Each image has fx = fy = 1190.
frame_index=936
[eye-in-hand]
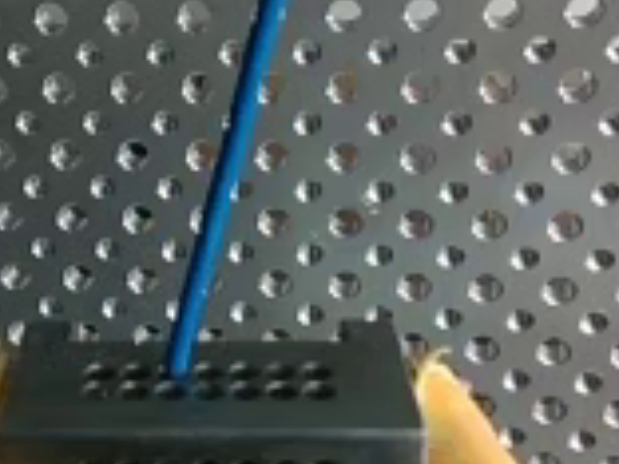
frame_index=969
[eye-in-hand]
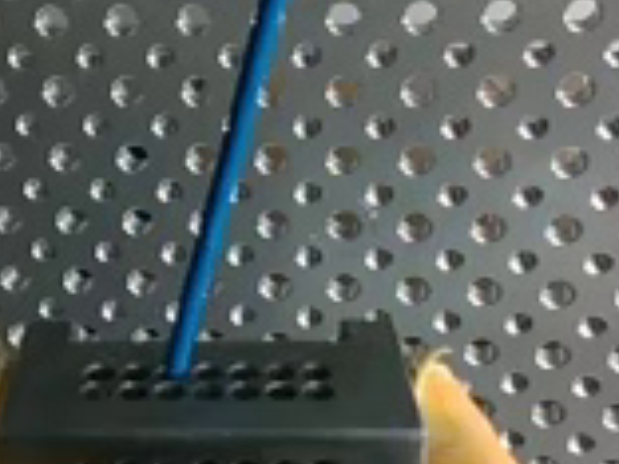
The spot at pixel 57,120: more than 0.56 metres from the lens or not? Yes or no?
No.
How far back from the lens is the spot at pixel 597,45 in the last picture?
About 0.317 metres.
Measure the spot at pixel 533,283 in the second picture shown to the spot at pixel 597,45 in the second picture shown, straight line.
About 0.070 metres.
